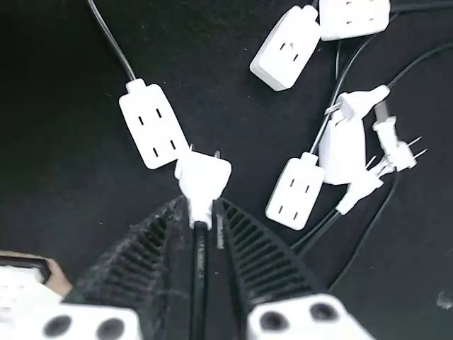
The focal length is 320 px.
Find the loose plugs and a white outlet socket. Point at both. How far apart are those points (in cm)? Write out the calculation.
Loose plugs: at (362, 187), depth ≈ 26.0 cm
White outlet socket: at (153, 132), depth ≈ 20.2 cm
Gap across the image ≈ 16.1 cm
Depth gap = 26.0 − 20.2 = 5.8 cm
Distance = √(gap across the image² + depth gap²) = √(16.1² + 5.8²) = 17.1 cm
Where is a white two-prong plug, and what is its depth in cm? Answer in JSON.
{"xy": [202, 176], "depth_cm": 13.8}
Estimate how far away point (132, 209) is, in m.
0.23
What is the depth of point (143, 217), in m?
0.23
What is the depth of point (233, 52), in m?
0.22
